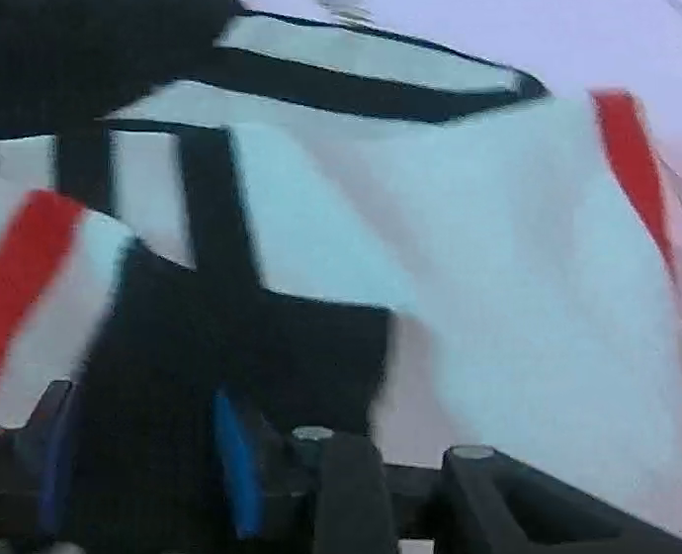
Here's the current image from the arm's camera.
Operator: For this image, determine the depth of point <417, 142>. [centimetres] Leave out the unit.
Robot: 23.4
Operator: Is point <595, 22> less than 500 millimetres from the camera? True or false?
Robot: True
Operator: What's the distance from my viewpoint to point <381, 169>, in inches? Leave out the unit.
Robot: 8.7
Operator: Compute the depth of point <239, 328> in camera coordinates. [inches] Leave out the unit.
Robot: 6.9
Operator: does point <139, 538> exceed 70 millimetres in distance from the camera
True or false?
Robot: True
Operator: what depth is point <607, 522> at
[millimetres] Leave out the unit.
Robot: 80
